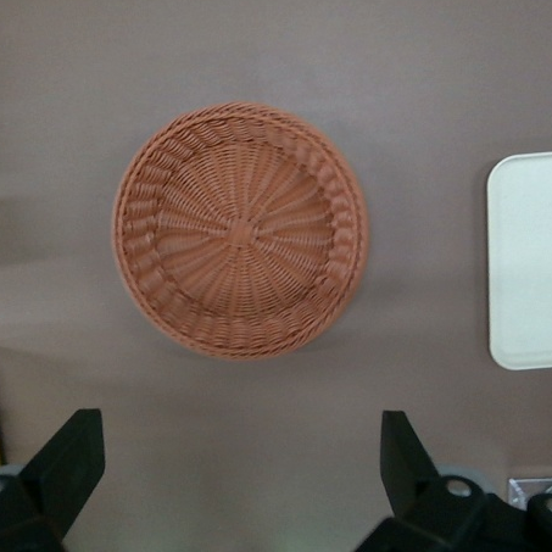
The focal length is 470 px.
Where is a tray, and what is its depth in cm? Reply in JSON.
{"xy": [551, 260], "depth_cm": 57.5}
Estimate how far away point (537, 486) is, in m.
0.63
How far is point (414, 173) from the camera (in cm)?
56.9
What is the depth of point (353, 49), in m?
0.55
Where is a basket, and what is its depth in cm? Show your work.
Location: (241, 229)
Edges: (166, 127), (316, 337)
Size in pixels = √((316 − 166)² + (337 − 127)²) = 258 px
Actual size ≈ 29.2 cm
Depth = focal length × actual size / size in pixels = 470 × 29.2 / 258 = 53.2 cm
